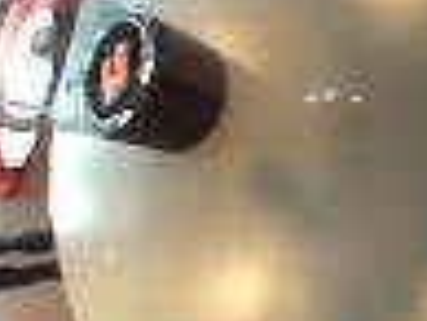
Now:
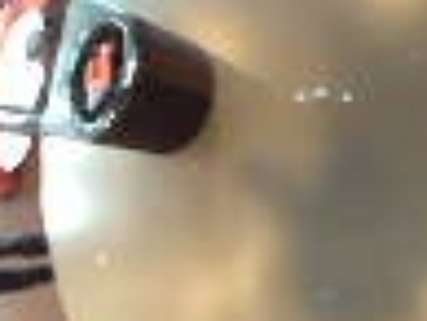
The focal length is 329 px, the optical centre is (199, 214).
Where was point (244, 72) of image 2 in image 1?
[255, 73]
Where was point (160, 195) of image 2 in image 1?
[170, 193]
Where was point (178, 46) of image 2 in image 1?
[190, 46]
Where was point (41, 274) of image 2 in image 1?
[44, 271]
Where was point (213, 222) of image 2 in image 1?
[221, 219]
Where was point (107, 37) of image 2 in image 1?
[125, 36]
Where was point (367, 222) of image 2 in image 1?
[373, 221]
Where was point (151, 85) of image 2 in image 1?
[164, 84]
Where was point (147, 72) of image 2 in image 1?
[161, 71]
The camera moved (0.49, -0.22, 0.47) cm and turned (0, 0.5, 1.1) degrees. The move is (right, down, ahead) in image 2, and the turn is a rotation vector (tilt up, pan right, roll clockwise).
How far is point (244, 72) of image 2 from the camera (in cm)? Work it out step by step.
Match in image 1: (255, 73)
Lens distortion: too large to triangulate
Depth ≈ 26.3 cm
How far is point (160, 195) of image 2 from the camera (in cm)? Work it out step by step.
Match in image 1: (170, 193)
Lens distortion: small
Corrected for the turn = (170, 193) rotated by (0, -0.5, -1.1) degrees = (167, 194)
Parallax in x = 167 - 160 = 7 px, too small to triangulate
Depth ≈ 33.3 cm
